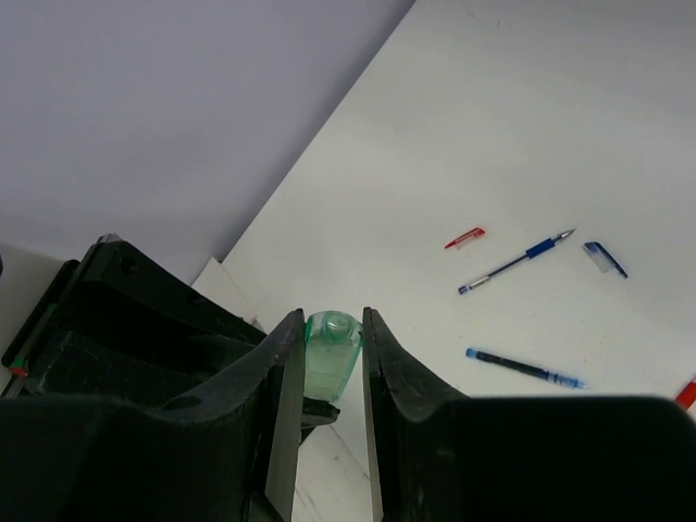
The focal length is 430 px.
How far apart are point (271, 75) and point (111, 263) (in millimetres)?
576

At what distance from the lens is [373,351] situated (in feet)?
0.34

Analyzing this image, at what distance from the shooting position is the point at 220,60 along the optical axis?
2.007ft

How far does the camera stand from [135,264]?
0.18 m

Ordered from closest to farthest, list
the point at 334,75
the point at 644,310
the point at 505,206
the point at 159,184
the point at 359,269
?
the point at 644,310 < the point at 505,206 < the point at 359,269 < the point at 159,184 < the point at 334,75

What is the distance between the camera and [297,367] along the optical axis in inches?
4.79

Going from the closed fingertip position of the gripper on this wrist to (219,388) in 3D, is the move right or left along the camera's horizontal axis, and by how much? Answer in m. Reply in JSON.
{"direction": "left", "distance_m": 0.020}

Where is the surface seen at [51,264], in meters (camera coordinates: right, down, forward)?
(-0.123, 0.000, 0.176)

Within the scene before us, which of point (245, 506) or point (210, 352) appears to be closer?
point (245, 506)

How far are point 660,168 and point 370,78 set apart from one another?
0.45 metres

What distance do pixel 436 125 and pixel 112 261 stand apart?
0.51m

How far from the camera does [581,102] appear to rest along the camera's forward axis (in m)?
0.49

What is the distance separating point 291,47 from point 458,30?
251 mm

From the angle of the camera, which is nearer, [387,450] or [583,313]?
[387,450]

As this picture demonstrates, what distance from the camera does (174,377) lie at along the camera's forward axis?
0.576 ft

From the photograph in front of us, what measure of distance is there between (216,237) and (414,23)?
491 mm

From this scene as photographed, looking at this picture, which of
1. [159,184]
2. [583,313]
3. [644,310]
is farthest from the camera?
[159,184]

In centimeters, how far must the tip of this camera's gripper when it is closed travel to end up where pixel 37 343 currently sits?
10.9

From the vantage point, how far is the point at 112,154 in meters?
0.60

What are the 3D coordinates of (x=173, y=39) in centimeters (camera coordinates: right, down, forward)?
(-23.5, -29.8, 56.5)

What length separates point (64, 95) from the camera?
1.749 feet

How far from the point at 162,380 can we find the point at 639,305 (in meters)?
0.41

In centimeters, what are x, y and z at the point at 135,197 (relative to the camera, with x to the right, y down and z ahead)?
(-32.8, -10.2, 65.2)

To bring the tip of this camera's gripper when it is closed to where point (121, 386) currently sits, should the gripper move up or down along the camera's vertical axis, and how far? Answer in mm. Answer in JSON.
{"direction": "down", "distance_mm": 27}

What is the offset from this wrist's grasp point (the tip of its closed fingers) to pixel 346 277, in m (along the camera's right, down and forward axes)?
(0.000, 0.000, 0.446)

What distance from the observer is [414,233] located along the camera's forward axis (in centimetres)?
55.5

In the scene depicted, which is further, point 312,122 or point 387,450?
point 312,122
